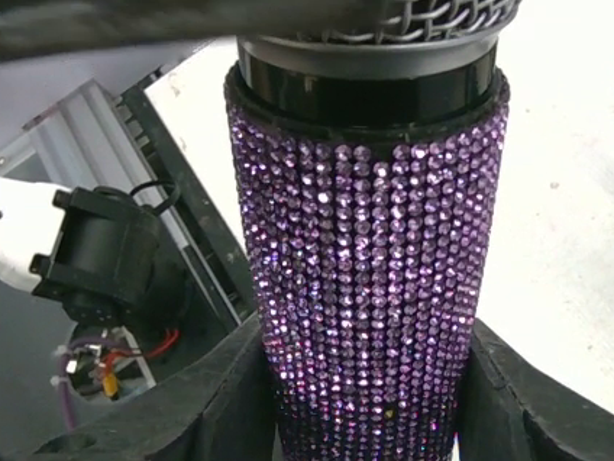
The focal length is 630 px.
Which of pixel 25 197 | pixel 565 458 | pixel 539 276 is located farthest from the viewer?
pixel 539 276

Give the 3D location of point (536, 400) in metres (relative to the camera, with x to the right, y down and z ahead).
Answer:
(0.033, 0.024, 0.087)

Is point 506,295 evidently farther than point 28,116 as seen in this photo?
No

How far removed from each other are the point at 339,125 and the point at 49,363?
0.568 m

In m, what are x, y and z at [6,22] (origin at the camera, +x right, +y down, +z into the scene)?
(-0.023, -0.016, 0.052)

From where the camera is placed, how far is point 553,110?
51.8 centimetres

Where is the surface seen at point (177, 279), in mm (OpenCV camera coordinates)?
(-105, 40, 535)

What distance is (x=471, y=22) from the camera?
7.0 centimetres

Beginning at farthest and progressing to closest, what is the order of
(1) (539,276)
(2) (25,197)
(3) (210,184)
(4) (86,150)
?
(4) (86,150) → (3) (210,184) → (1) (539,276) → (2) (25,197)

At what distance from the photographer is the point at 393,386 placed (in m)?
0.103

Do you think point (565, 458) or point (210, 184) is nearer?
point (565, 458)

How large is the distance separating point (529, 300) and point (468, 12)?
1.393ft

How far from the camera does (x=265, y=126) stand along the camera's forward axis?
0.081 m

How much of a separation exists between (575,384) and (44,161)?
564 mm

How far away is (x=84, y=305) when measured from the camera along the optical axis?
44.8 centimetres

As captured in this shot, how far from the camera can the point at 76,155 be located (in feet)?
2.235

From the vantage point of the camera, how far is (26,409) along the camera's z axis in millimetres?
569

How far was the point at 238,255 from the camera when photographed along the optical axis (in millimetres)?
566

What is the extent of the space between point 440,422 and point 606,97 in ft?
1.564

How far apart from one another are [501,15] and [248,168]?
3.9 cm

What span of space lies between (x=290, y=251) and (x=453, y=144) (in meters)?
0.028

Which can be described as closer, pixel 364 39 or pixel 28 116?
pixel 364 39

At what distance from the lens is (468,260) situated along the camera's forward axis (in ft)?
0.310
